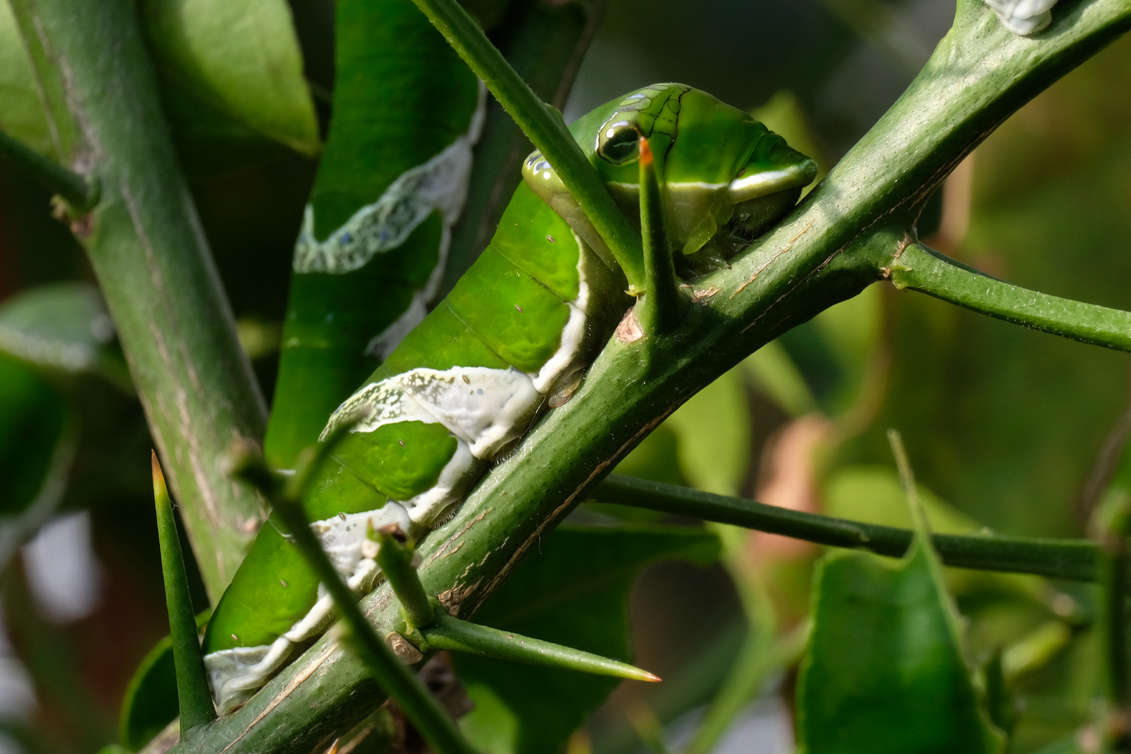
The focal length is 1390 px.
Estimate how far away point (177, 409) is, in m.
0.10
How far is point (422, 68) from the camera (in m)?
0.11
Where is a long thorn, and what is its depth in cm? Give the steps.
Pixel: (181, 615)
Endpoints: (154, 452), (199, 724)
Size in pixels = sqrt((199 - 154)^2 + (724 - 452)^2) = 276 px
Real size: about 1.5 cm
Distance = focal length * real size / size in pixels = 1390 * 1.5 / 276 = 7.6 cm
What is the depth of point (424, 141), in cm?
10.9
